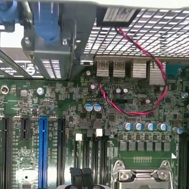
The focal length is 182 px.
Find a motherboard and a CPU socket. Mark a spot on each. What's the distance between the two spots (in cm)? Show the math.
Motherboard: pixel (63, 108), depth ≈ 21.0 cm
CPU socket: pixel (141, 175), depth ≈ 20.8 cm
Offset across the image ≈ 12.0 cm
Depth offset = 21.0 - 20.8 = 0.2 cm
Distance = √(offset across the image² + depth offset²) = √(12.0² + 0.2²) = 12.0 cm
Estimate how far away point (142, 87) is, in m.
0.214
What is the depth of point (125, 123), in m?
0.208
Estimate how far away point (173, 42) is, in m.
0.137
